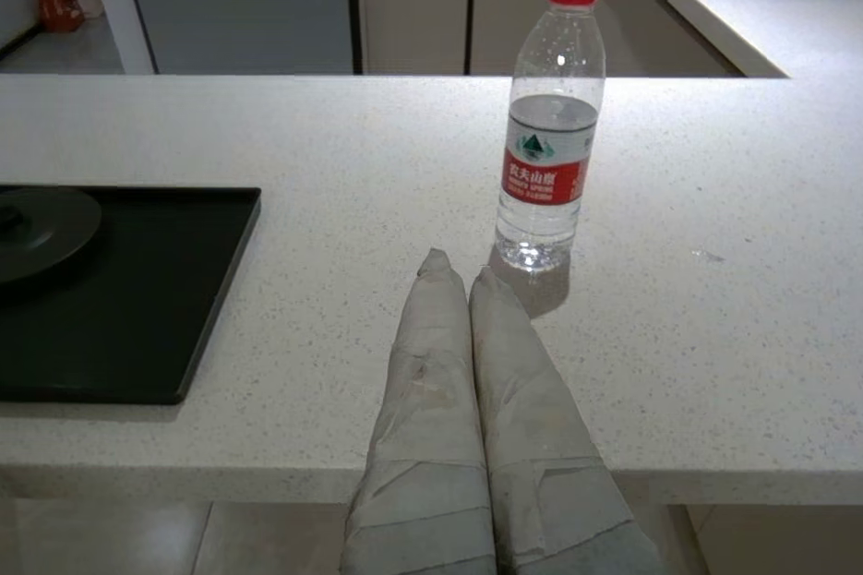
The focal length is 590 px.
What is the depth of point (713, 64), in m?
1.034
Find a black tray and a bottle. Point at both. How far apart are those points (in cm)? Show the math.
Black tray: pixel (94, 338), depth ≈ 41.3 cm
Bottle: pixel (557, 86), depth ≈ 38.0 cm
Offset across the image ≈ 35.7 cm
Depth offset = 41.3 - 38.0 = 3.3 cm
Straight-line distance = √(offset across the image² + depth offset²) = √(35.7² + 3.3²) = 35.9 cm
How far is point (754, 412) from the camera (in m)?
0.368
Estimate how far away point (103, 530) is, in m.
1.179
